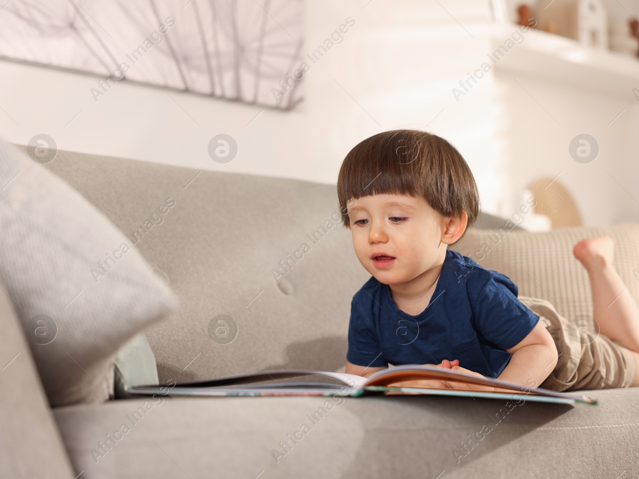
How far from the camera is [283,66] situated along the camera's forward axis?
206 centimetres

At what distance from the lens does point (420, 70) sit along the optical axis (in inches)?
97.5

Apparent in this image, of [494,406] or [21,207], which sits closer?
[21,207]

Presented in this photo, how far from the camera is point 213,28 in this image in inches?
74.3

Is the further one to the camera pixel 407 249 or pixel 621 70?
pixel 621 70

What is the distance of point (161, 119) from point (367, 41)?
1.01m

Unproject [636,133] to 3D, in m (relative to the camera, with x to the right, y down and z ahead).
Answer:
(2.23, -0.74, 3.86)

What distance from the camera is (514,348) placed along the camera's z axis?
86 centimetres

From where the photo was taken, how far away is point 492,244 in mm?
1345

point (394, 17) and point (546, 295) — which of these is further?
point (394, 17)

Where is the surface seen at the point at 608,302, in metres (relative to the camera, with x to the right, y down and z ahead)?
(0.63, 0.14, 1.20)

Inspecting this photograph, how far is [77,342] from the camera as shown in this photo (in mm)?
489

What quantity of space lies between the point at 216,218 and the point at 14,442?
84 centimetres

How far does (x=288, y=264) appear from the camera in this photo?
126cm

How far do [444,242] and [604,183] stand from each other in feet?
10.9

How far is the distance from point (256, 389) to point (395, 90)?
1998 millimetres

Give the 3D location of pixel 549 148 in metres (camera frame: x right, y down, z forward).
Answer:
(1.45, -0.57, 3.45)

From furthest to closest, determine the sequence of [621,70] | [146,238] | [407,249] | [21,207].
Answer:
[621,70], [146,238], [407,249], [21,207]

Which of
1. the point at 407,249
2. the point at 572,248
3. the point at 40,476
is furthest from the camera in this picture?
the point at 572,248

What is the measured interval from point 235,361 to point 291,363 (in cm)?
12

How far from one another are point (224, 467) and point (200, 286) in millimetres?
663

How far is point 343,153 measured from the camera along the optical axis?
2.25m

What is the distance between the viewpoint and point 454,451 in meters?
0.56
